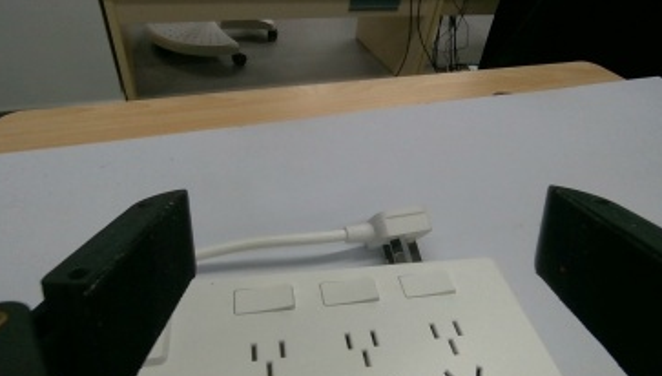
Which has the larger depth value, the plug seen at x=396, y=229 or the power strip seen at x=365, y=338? The plug
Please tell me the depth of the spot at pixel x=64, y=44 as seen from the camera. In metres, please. Approximately 1.090 m
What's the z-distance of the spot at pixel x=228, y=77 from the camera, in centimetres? Approximately 160.6 cm
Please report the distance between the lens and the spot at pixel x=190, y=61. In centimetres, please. Approximately 166.9 cm
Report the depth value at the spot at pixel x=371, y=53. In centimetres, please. Approximately 195.5 cm
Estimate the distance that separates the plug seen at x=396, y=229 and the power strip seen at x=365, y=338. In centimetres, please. Approximately 7.1 cm
